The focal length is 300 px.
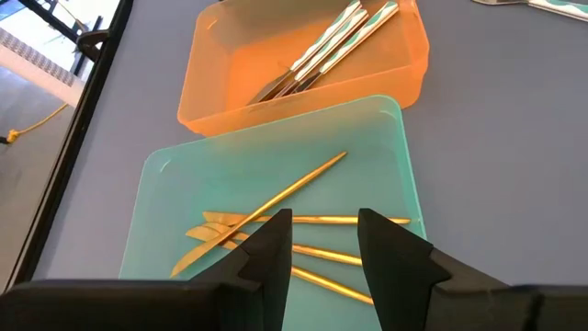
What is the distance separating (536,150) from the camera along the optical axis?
0.236 meters

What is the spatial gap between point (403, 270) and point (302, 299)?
0.659 ft

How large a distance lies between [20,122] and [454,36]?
332.0cm

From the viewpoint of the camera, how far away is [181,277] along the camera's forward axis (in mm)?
300

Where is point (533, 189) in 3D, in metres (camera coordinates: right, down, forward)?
(0.181, 0.016, 0.225)

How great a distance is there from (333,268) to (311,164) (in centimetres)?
10.4

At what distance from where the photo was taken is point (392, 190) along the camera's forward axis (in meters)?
0.262

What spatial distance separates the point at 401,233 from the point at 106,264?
387 millimetres

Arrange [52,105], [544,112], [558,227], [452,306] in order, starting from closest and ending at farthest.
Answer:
1. [452,306]
2. [558,227]
3. [544,112]
4. [52,105]

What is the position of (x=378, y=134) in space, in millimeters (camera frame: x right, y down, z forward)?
(76, -32, 278)

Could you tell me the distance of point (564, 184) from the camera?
220 millimetres

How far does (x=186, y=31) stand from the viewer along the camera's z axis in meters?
0.501

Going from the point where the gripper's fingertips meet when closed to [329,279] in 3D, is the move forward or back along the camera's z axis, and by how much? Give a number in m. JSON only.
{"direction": "forward", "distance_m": 0.138}

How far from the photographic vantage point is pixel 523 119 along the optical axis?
249mm

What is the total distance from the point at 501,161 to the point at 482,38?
0.138 meters

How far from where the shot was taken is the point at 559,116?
240 mm

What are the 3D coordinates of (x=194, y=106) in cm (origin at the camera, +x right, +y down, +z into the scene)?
(-11.6, -7.0, 33.5)

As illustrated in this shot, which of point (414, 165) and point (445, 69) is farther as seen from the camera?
point (445, 69)

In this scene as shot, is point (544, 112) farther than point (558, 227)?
Yes

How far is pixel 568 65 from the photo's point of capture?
0.254 m

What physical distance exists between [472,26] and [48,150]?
2.727m

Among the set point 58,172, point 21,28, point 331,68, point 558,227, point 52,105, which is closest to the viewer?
point 558,227

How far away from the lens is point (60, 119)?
7.455 ft

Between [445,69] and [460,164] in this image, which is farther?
[445,69]

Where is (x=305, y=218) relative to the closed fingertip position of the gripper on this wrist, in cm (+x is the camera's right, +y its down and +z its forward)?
(-0.2, 2.7, 16.7)

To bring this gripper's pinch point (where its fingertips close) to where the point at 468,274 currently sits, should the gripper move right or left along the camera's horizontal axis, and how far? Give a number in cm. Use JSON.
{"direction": "right", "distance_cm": 2.5}

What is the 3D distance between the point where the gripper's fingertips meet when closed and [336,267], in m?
0.158
